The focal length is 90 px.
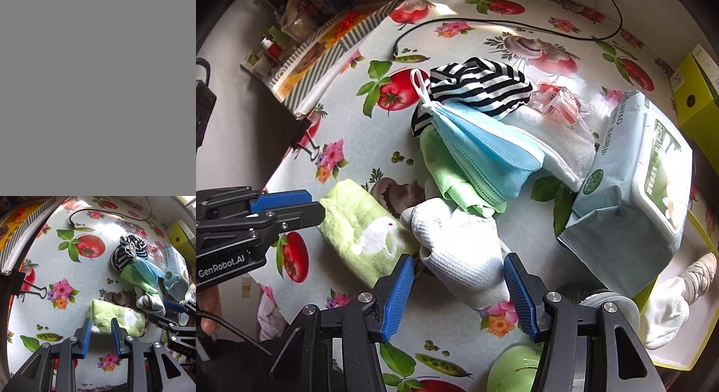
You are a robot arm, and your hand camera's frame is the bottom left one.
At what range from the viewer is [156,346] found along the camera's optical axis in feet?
0.19

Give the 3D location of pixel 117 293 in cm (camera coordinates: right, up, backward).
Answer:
(4.0, 0.1, -18.6)

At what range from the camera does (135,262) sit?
0.16m

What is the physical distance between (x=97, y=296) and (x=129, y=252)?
106 millimetres

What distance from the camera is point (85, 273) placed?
17.7 cm

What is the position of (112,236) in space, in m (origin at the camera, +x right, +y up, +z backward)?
(0.035, 0.150, -0.205)

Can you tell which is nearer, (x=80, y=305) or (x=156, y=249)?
(x=80, y=305)

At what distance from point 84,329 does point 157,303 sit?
13.2 centimetres

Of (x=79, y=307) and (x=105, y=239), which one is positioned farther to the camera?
(x=105, y=239)

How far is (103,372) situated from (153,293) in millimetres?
206

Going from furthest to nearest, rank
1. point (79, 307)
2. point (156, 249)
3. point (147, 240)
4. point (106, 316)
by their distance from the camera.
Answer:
point (147, 240), point (156, 249), point (79, 307), point (106, 316)

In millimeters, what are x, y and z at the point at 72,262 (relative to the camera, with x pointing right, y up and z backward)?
(-51, 62, -173)

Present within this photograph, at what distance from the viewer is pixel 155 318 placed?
138 millimetres

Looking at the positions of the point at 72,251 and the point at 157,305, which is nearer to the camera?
the point at 157,305

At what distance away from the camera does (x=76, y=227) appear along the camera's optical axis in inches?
7.30

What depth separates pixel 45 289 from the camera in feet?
0.51

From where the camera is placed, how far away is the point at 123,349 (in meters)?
0.07

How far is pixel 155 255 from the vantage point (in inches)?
7.50

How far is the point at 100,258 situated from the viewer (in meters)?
0.19

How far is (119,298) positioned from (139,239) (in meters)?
0.15

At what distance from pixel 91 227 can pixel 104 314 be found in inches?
8.40

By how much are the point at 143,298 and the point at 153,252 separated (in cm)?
13.6

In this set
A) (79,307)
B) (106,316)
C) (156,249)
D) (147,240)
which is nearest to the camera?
(106,316)
